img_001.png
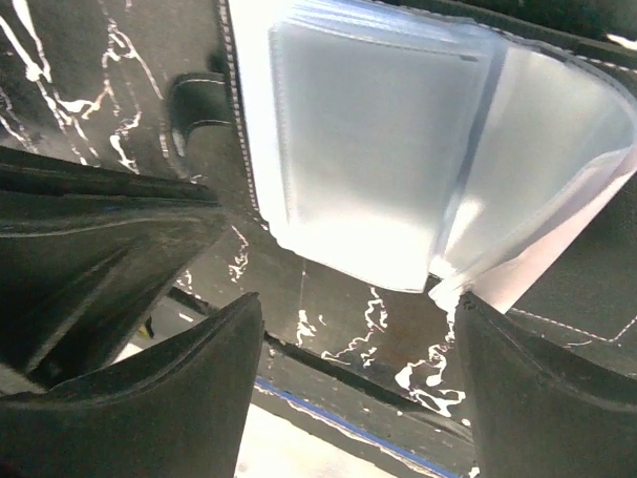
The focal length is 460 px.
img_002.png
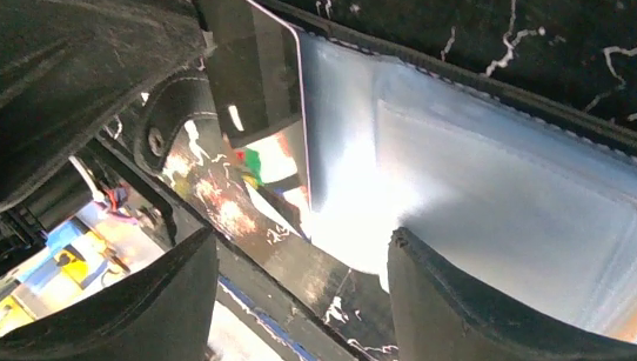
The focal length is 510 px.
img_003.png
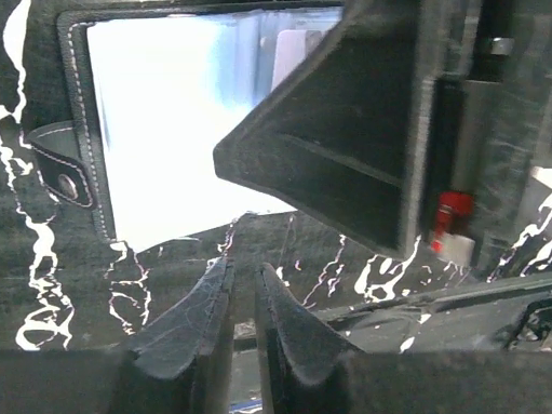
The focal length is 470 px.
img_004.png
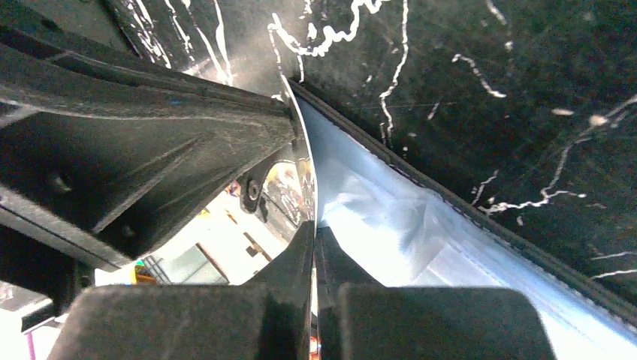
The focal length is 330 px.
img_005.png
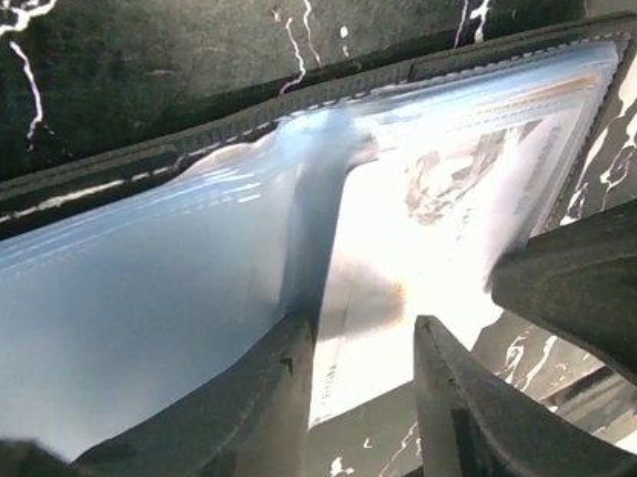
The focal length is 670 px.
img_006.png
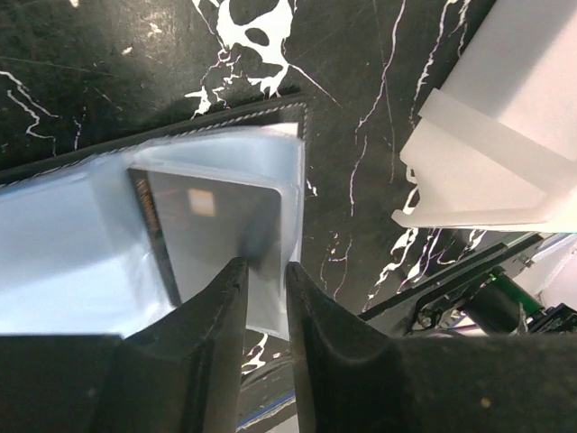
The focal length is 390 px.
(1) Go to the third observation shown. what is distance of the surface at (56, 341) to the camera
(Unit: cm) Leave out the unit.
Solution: 24.3
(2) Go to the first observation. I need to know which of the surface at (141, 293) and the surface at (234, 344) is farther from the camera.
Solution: surface at (141, 293)
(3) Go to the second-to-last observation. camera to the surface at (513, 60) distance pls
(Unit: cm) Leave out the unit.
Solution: 12.7
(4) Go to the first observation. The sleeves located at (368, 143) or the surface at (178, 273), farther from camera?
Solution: surface at (178, 273)
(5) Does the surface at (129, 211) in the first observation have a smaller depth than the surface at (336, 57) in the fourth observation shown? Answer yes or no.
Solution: No
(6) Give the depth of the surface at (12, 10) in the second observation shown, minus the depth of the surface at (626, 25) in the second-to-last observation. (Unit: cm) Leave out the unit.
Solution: -3.3
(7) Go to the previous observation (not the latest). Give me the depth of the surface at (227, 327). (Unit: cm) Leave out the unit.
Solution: 13.3
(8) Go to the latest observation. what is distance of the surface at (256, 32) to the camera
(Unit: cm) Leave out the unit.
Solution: 12.9
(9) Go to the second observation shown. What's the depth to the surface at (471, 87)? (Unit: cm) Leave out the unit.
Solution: 10.8
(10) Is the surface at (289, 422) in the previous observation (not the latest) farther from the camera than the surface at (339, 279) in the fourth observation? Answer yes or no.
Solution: Yes
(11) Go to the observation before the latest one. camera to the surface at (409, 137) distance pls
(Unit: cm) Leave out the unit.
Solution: 11.8
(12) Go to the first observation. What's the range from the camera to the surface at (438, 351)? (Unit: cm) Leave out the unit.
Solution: 22.1
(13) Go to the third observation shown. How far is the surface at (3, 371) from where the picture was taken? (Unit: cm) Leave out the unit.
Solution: 3.2
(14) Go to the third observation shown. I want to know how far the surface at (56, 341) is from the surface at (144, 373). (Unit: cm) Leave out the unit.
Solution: 23.7
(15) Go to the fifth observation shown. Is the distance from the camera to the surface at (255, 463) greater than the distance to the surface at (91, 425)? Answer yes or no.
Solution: No
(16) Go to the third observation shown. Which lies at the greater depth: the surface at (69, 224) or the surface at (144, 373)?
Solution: surface at (69, 224)
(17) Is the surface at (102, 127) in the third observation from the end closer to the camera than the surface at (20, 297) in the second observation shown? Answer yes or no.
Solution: Yes
